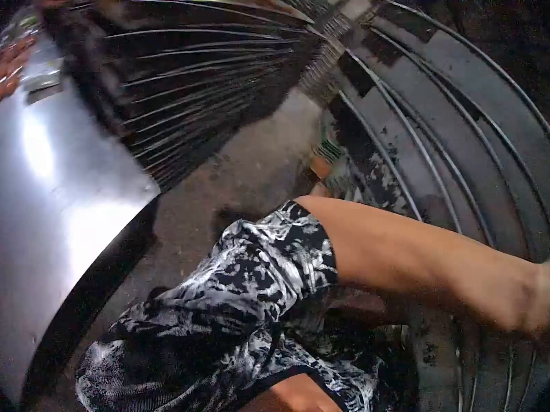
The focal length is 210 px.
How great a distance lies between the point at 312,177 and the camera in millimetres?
2283

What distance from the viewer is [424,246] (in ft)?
0.338

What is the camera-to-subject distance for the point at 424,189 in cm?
18.4

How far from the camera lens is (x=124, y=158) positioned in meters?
0.524

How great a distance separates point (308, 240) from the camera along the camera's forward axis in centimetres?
14.5

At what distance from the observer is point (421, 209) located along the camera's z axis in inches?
7.25

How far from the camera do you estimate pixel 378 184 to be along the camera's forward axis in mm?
247

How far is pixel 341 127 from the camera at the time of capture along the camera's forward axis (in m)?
0.317

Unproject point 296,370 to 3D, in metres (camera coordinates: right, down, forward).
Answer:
(0.022, 0.167, 0.166)

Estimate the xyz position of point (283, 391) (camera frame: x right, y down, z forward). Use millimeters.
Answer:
(8, 169, 137)

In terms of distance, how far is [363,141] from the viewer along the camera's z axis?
0.272 m
